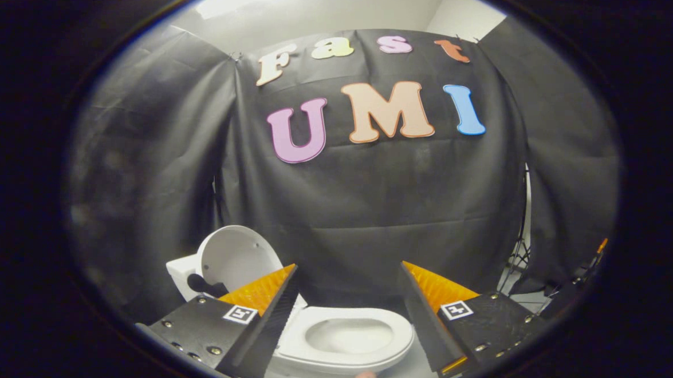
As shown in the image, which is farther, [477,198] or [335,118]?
[335,118]

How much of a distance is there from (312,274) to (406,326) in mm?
530

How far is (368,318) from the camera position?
17.49 inches

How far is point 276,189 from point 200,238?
1.459 ft

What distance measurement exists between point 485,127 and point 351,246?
2.836 feet

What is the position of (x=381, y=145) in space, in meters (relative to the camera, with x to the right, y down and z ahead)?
(0.177, -0.203, 0.724)

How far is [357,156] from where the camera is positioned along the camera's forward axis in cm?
75.0

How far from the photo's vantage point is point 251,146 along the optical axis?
877mm

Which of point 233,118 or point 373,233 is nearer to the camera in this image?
point 373,233

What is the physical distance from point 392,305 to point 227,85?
163.9 centimetres

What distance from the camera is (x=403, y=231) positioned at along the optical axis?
0.693 metres

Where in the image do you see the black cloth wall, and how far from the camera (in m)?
(373,211), 0.727 m

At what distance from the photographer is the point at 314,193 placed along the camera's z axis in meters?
0.795

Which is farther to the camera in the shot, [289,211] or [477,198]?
[289,211]

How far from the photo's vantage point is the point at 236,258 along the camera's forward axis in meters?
0.449

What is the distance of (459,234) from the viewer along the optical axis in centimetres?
62.8

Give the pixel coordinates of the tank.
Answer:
[180,275]

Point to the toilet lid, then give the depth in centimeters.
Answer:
(236, 257), 45.2 centimeters

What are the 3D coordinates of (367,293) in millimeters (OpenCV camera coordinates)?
(132, 544, 720)

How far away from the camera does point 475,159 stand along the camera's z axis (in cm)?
61.9
